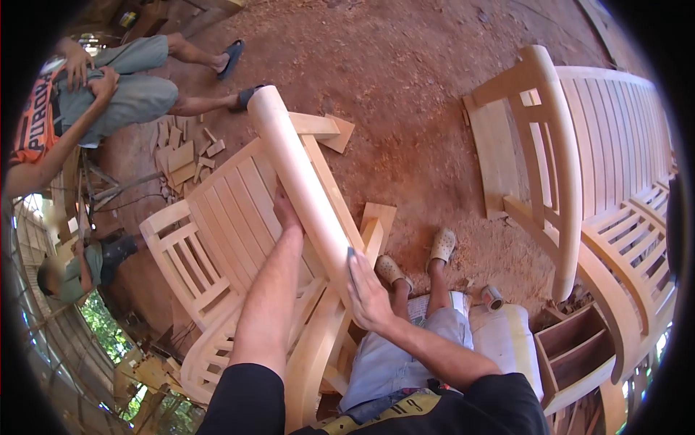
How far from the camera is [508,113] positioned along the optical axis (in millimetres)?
732

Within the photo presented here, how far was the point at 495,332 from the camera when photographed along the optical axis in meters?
0.908

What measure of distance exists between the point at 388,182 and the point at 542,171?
27.53 inches

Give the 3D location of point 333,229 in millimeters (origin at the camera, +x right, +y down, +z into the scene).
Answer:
(-20, 1, 446)

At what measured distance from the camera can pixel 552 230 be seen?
1.634ft

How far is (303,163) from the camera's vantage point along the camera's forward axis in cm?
41.2

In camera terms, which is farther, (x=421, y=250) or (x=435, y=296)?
(x=421, y=250)

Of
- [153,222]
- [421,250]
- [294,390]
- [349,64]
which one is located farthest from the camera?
[421,250]

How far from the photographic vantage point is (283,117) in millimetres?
388

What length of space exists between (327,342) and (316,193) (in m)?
0.350

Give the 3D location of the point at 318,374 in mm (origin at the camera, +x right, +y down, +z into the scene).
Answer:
(-55, 323, 420)

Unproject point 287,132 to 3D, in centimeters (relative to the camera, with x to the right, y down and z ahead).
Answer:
(-10.7, -18.7, 39.3)

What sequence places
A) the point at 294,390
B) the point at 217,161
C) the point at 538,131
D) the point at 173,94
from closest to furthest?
the point at 294,390, the point at 538,131, the point at 173,94, the point at 217,161

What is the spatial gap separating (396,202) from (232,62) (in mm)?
1227

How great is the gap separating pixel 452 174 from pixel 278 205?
82.8 cm

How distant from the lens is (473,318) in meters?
1.089

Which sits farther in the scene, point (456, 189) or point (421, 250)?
point (421, 250)

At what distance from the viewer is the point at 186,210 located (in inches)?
32.82

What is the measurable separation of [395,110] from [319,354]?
3.201ft

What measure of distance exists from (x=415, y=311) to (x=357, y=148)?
0.876 m

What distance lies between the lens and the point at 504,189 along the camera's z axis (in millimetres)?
869

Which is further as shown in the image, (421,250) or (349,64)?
(421,250)

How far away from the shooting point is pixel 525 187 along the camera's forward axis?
0.838 metres
